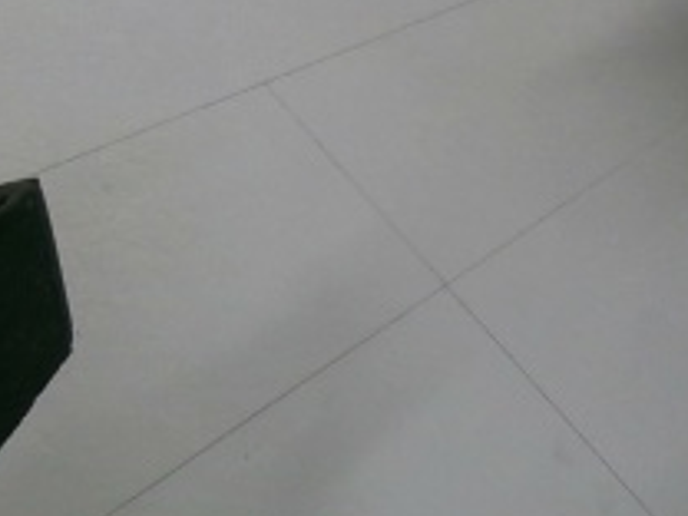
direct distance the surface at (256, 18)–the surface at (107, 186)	9 centimeters
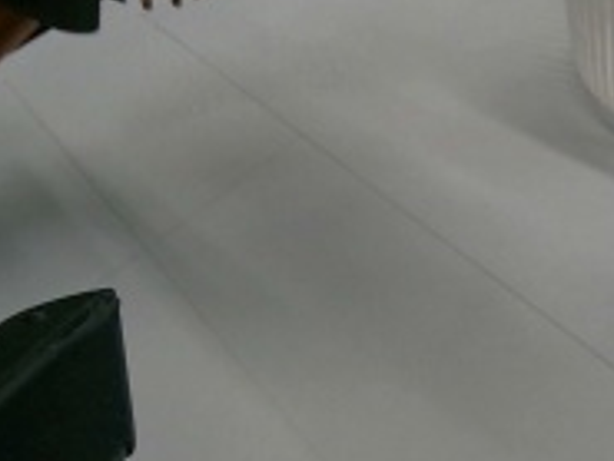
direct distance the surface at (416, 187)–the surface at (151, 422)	15 centimeters
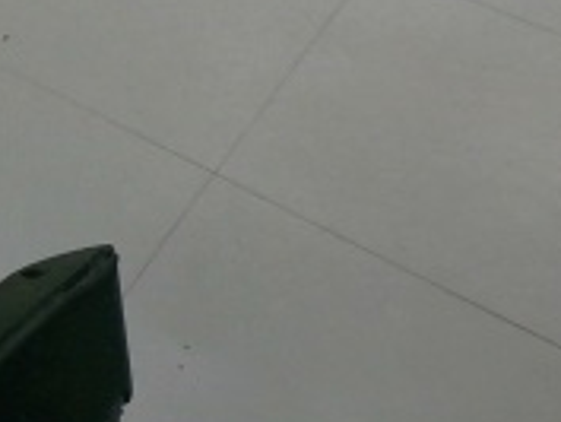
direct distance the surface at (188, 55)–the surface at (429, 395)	13 centimeters
